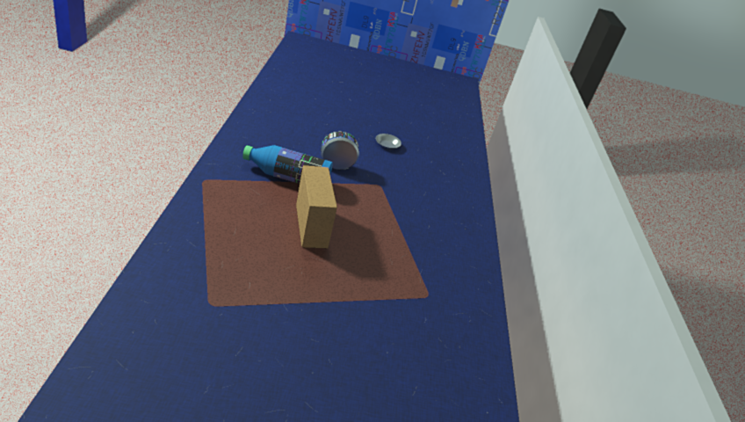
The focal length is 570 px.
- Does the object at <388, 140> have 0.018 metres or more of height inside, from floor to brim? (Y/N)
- N.
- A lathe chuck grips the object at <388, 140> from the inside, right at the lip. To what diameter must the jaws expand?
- 0.064 metres.
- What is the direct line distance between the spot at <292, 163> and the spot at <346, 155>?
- 0.145 metres.
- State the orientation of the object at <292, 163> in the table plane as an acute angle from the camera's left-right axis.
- 11°.
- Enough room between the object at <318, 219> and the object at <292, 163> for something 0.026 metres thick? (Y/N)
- Y.
